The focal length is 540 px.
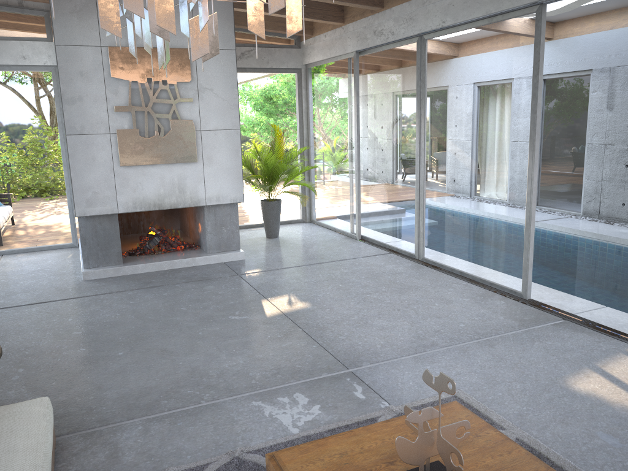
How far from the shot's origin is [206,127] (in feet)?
22.2

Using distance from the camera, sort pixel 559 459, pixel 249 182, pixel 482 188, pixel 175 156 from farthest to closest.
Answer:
1. pixel 249 182
2. pixel 175 156
3. pixel 482 188
4. pixel 559 459

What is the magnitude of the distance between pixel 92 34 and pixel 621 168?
7.97m

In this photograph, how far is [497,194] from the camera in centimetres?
555

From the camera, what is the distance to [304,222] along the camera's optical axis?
9.80m

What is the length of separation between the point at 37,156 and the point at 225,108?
3197 mm

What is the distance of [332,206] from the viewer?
353 inches

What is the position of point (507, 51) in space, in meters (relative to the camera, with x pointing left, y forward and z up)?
(-1.86, 5.22, 1.76)

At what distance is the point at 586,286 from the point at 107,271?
551cm

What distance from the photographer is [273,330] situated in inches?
188

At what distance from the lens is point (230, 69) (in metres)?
6.76

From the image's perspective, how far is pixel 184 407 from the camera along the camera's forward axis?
3.52m

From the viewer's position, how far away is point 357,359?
4136 millimetres

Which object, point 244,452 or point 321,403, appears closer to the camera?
point 244,452

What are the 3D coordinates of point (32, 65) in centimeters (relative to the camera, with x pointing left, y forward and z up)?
(399, 771, 240)

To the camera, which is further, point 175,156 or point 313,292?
point 175,156

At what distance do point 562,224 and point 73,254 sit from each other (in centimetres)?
763

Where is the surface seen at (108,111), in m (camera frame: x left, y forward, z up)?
(2.38, 6.28, 1.43)

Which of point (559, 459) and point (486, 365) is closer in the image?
point (559, 459)

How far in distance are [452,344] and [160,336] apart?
2459mm

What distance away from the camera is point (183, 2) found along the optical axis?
50.8 inches

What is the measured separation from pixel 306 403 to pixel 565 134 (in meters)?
8.26

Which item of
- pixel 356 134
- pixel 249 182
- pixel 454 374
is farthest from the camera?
pixel 249 182
